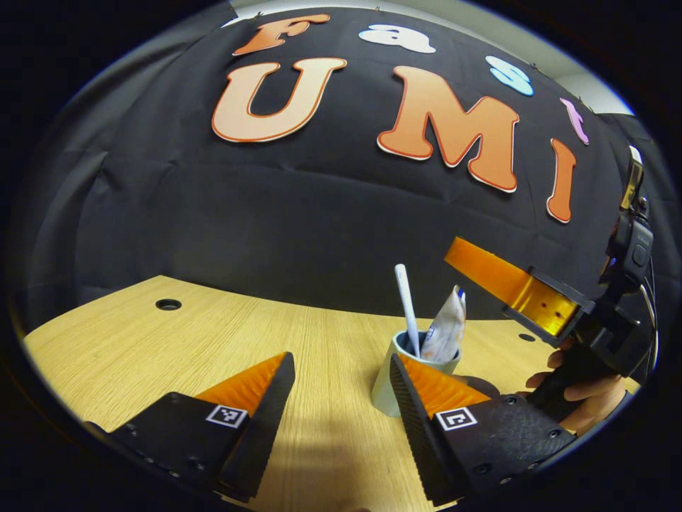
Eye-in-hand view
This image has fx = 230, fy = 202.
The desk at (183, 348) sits ten inches from the camera.
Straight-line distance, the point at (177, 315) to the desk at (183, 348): five inches.
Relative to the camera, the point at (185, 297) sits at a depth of seventeen inches.
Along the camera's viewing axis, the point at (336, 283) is twenty inches out.
